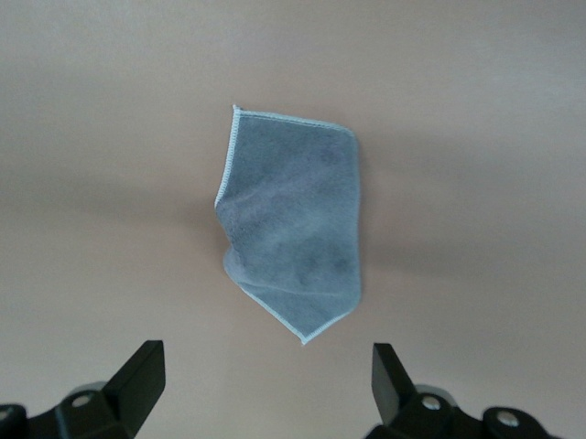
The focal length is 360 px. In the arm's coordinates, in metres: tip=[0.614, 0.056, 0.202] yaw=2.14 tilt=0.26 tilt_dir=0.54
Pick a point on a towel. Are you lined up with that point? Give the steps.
Towel: at (287, 198)
Spot straight below the gripper: (283, 213)
Gap right in the image ~ 0.004 m
Gap up in the image ~ 0.013 m
Image right, in the arm's axes = (cos(yaw), sin(yaw)) = (cos(2.14), sin(2.14)) = (-0.539, 0.842)
Image up, in the arm's axes = (-sin(yaw), cos(yaw)) = (-0.842, -0.539)
Move = gap right * image right + gap up * image up = 0.004 * (-0.539, 0.842) + 0.013 * (-0.842, -0.539) = (-0.013, -0.004) m
New position = tip + move = (0.614, 0.056) + (-0.013, -0.004) = (0.601, 0.052) m
Distance to move = sqrt((-0.013)**2 + (-0.004)**2) = 0.014 m
Lined up (within 0.02 m)? 0.014 < 0.02, so yes
